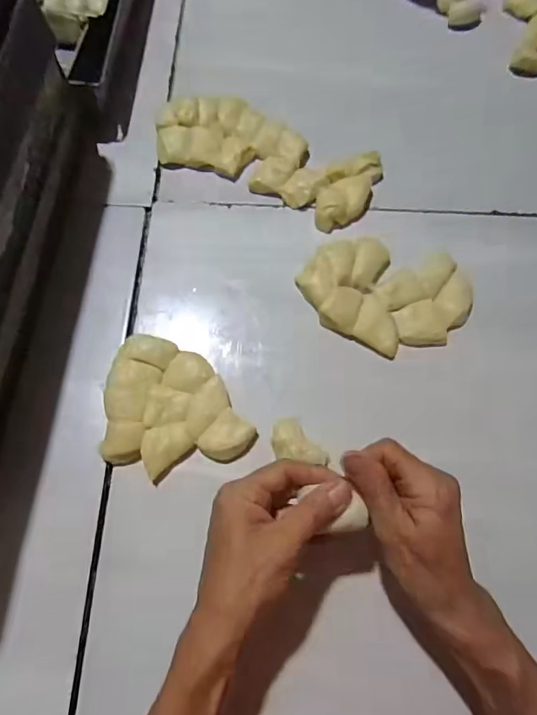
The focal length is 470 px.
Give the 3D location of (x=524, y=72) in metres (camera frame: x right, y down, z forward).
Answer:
(0.318, -0.355, 0.583)

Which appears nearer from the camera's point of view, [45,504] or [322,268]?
[45,504]

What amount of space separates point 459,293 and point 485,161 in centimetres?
29.3

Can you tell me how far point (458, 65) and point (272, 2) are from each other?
29.7 cm

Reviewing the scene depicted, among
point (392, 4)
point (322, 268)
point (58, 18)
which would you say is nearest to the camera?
point (322, 268)

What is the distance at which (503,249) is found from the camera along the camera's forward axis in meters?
0.645

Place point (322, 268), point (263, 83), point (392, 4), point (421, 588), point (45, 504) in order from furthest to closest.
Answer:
point (263, 83)
point (392, 4)
point (322, 268)
point (45, 504)
point (421, 588)

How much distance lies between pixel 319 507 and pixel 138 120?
19.12 inches

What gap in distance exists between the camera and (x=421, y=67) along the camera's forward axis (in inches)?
26.50

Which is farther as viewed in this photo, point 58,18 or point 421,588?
point 58,18

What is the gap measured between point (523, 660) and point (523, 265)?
0.478m

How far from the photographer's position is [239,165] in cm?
52.7

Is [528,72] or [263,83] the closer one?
[528,72]

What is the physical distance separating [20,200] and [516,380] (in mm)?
614

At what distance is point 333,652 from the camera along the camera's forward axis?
39.3 centimetres

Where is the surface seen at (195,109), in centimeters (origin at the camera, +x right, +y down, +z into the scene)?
(-8.5, -28.9, 53.7)

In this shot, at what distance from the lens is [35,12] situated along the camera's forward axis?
395 millimetres

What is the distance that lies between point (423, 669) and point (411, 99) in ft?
2.333

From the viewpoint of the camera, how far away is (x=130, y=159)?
0.532 m

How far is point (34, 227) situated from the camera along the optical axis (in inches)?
17.23

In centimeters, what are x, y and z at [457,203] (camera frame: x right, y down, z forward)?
(27.4, -22.5, 68.4)

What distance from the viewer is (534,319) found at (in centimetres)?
60.6

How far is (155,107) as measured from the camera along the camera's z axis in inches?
21.79
